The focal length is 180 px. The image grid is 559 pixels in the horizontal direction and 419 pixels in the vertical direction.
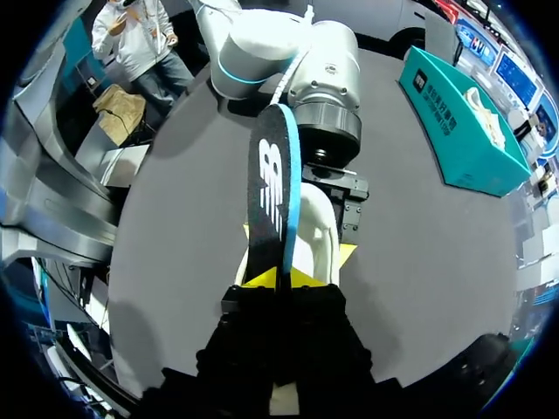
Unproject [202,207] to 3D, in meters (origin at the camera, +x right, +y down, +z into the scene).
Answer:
(-0.121, 0.009, 0.258)

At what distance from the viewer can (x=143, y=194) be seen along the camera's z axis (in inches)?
10.82

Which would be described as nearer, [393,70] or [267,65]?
[267,65]

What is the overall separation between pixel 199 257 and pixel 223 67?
0.932 ft

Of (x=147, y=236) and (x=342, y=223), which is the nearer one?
(x=342, y=223)

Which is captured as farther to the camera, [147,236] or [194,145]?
[194,145]

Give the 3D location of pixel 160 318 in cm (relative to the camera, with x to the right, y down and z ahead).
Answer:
(-18.5, 17.6, 19.0)

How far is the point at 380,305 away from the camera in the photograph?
0.190 meters

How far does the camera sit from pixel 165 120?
35.6 cm

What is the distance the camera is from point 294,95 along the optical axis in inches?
8.05

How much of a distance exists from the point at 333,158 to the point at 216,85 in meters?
0.255

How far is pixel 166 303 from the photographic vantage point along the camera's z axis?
7.89 inches

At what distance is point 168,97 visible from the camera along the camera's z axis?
3.110 ft

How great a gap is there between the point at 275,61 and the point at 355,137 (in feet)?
0.564

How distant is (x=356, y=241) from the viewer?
0.611 feet

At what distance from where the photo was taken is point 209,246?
0.234 m

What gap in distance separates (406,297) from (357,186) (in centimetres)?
17.4
